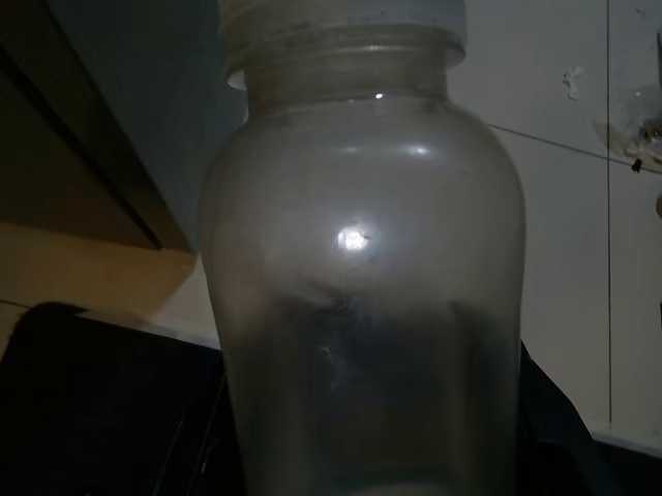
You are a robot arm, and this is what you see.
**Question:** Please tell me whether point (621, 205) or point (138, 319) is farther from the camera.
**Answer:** Of point (621, 205) and point (138, 319), the one farther from the camera is point (621, 205).

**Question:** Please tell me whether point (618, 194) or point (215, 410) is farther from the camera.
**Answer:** Of point (618, 194) and point (215, 410), the one farther from the camera is point (618, 194).

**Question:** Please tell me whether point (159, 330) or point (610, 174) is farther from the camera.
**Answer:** Of point (159, 330) and point (610, 174), the one farther from the camera is point (610, 174).

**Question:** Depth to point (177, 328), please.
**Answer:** The camera's distance to point (177, 328) comes out to 644 mm.

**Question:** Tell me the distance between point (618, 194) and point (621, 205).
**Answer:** Straight-line distance, point (618, 194) to point (621, 205): 22 mm.

